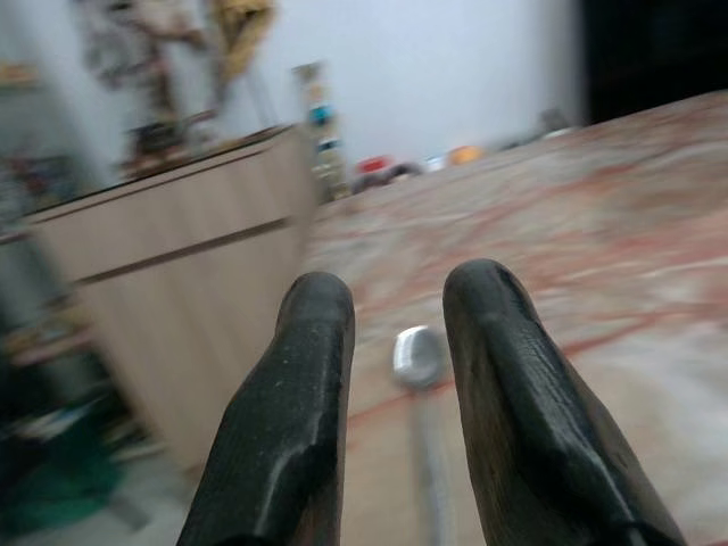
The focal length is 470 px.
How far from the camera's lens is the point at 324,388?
0.210ft

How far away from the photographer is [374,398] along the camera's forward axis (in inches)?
13.22

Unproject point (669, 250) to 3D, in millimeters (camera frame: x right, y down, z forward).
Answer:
(265, -19, 408)

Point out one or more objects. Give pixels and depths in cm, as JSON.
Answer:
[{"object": "spoon", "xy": [418, 369], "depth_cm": 34.0}]

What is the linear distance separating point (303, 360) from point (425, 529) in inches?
7.84

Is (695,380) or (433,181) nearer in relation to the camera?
(695,380)

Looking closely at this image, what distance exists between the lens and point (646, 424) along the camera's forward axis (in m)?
0.248

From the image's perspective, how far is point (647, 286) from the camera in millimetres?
366

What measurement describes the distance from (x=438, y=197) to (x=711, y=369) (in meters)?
0.561

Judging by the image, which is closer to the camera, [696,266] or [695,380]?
[695,380]

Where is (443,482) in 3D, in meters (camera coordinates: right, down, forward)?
(0.040, 0.114, 0.250)

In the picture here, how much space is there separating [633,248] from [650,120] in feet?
1.969

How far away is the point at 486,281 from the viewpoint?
9.3 cm

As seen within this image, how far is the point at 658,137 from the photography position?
790mm

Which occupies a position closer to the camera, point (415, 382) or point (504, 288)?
point (504, 288)

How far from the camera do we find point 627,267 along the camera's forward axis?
1.315ft

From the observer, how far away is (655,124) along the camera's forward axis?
843 mm

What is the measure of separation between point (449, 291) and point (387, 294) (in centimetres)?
38.9
